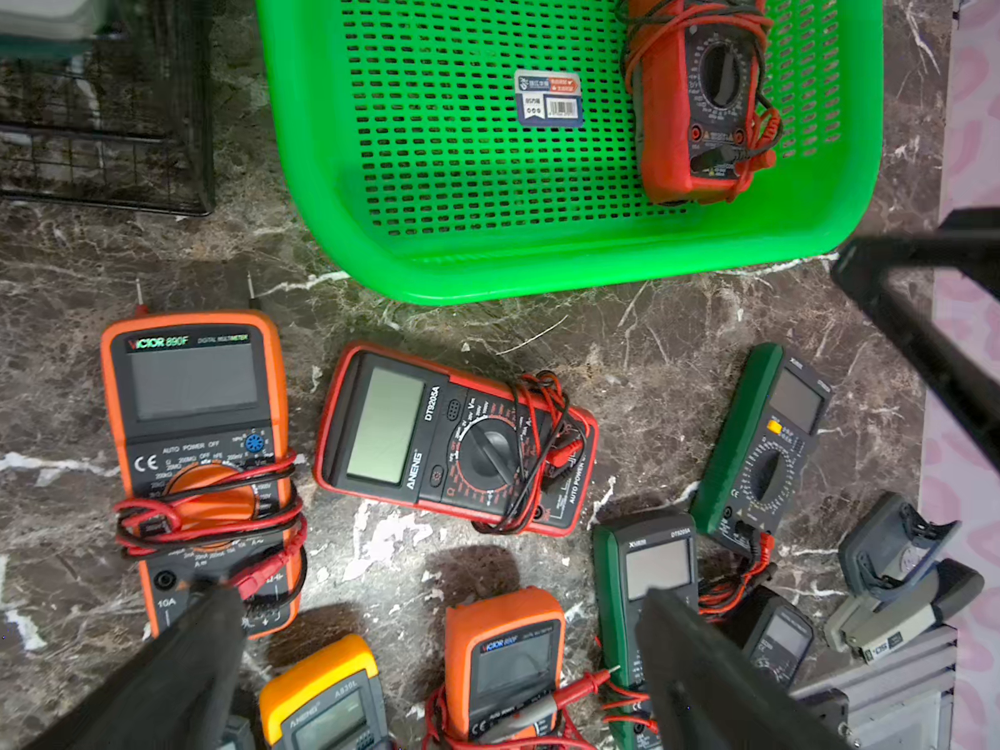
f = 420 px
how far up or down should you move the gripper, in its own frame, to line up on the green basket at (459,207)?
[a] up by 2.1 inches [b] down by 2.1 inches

a

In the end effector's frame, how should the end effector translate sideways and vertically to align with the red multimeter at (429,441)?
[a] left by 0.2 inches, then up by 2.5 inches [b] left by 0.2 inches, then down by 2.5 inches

b

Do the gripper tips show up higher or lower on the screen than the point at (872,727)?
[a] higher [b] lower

a

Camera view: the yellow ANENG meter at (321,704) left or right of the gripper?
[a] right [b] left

b

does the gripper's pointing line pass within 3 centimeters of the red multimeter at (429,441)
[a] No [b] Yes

a

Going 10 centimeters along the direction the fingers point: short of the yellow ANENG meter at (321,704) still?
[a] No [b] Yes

a

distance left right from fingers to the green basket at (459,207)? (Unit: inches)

Right by 0.5 inches.

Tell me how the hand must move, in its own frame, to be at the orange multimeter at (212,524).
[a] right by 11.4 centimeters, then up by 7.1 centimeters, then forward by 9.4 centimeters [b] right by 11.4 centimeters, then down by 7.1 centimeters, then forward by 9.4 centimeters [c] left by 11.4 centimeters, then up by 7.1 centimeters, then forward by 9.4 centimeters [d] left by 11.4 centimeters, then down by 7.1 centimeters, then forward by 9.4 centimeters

d

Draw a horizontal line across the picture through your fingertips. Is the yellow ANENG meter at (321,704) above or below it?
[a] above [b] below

b

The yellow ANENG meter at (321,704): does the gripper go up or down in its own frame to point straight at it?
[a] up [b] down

b

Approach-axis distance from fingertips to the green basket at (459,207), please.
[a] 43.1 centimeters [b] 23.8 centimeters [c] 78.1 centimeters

b

